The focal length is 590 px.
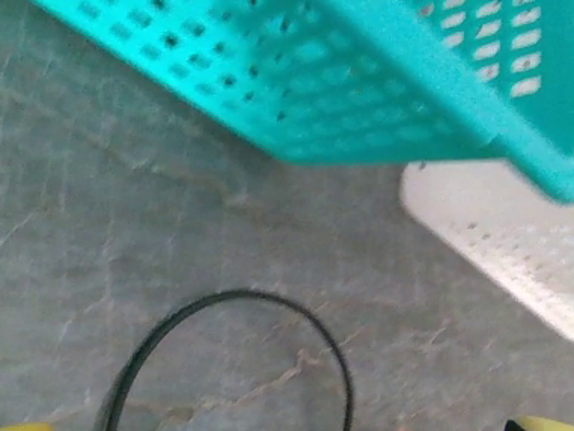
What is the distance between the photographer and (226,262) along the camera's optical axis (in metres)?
0.215

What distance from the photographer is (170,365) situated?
19.0 cm

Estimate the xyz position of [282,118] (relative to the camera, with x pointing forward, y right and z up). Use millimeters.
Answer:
(192, -2, 31)

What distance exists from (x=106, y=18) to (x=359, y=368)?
0.169m

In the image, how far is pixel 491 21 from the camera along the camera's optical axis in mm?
221

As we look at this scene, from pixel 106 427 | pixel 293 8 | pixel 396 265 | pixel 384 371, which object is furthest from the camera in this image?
pixel 396 265

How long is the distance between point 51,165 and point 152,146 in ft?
0.122

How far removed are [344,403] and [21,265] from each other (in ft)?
0.461

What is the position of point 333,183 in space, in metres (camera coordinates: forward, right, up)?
(0.267, 0.021, 0.014)

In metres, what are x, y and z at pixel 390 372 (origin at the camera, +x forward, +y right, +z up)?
(0.267, 0.047, -0.071)

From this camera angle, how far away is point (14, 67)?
6.88 inches

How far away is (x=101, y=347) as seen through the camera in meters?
0.175

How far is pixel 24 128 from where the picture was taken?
0.567ft

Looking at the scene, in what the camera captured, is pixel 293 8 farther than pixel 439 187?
No

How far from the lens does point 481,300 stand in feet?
1.104

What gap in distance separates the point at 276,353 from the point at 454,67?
0.432ft

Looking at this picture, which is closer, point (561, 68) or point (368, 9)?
point (368, 9)

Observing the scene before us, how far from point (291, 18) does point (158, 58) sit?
0.199 feet

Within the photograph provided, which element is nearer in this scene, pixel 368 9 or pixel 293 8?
pixel 368 9

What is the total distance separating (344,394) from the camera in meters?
0.243

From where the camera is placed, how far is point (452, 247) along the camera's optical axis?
0.326m

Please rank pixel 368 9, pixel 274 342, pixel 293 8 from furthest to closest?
1. pixel 274 342
2. pixel 293 8
3. pixel 368 9

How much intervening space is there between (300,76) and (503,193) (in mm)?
118
